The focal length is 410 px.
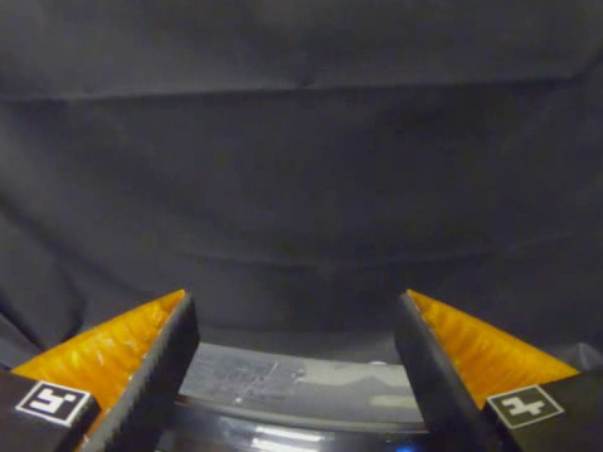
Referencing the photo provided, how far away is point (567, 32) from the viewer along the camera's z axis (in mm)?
255

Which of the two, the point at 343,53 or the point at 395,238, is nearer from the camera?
the point at 343,53

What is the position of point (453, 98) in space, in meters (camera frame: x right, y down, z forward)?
(0.136, -0.124, 0.323)

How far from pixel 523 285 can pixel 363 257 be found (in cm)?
21.8

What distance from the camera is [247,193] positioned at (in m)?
0.42

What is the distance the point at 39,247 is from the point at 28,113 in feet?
0.91

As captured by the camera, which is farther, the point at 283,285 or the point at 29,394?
the point at 283,285

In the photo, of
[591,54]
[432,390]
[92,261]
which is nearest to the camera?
[432,390]

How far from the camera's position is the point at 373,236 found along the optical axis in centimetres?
43.8

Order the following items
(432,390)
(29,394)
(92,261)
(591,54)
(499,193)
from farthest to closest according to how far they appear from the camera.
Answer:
(92,261) → (499,193) → (591,54) → (432,390) → (29,394)

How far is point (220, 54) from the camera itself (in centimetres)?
32.2

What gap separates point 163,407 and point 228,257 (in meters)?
0.38

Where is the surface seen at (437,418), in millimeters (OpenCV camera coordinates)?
(38, 67, 101)

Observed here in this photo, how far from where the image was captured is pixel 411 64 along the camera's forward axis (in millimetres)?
307

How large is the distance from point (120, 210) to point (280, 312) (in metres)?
0.25

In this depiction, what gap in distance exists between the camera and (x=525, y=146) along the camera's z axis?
344 millimetres

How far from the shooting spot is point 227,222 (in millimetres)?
453

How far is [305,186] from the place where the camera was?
0.41 metres

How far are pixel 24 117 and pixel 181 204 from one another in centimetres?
23.1

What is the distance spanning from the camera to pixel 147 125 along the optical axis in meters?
0.38

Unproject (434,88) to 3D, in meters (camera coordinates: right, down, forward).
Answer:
(0.117, -0.133, 0.320)

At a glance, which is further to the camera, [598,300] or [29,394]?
[598,300]

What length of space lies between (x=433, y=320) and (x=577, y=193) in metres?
0.35
